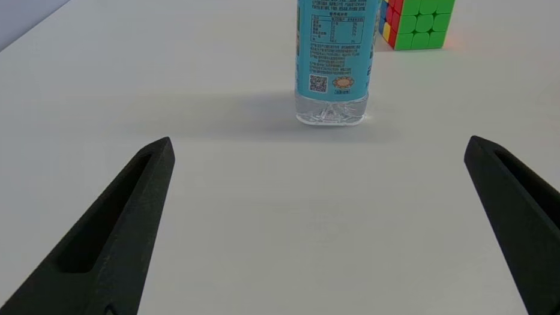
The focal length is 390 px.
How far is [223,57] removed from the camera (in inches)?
15.94

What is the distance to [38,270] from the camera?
7.3cm

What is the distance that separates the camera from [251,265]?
0.687 ft

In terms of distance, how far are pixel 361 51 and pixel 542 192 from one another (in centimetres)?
19.5

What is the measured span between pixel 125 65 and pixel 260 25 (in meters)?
0.166

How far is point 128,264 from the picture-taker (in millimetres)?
84

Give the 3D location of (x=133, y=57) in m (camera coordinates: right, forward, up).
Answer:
(-0.151, 0.408, 0.103)

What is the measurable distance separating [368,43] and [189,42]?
23.8cm

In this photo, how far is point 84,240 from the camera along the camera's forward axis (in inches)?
3.24

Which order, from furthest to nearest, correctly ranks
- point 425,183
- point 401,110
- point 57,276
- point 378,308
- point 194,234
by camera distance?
point 401,110 > point 425,183 > point 194,234 > point 378,308 > point 57,276

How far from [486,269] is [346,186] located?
0.095 metres

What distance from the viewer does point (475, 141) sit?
0.379 feet

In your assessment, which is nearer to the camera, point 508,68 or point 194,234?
point 194,234

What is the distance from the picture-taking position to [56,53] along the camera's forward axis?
0.417 metres

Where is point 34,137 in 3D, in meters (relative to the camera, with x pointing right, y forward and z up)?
(-0.188, 0.303, 0.015)

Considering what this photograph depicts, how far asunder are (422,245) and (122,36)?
0.397m

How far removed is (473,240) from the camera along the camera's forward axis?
0.218 metres

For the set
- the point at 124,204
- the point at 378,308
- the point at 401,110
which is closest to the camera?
the point at 124,204

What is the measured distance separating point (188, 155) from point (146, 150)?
172 millimetres

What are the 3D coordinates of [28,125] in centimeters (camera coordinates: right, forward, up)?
(-20.0, 31.6, 2.5)

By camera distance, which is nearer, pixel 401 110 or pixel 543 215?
pixel 543 215

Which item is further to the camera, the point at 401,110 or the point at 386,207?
the point at 401,110

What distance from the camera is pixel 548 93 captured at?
1.115ft
